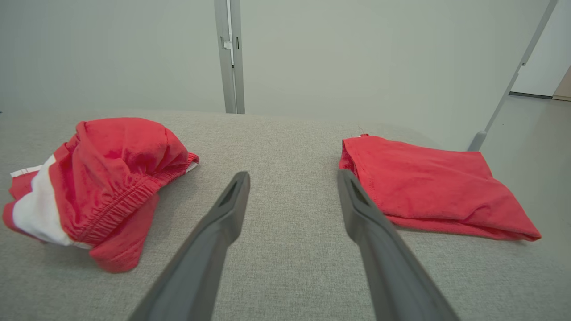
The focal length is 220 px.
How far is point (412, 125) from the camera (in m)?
0.86
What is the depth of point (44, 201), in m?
0.17
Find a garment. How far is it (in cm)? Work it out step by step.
Pixel: (112, 178)
Endpoints: (59, 244), (135, 118)
Apparent size = sqrt((135 - 59)^2 + (244 - 118)^2) = 147 px
Physical size ≈ 12.9 cm
Depth = focal length * physical size / apparent size = 220 * 12.9 / 147 = 19.3 cm
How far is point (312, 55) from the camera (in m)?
0.75
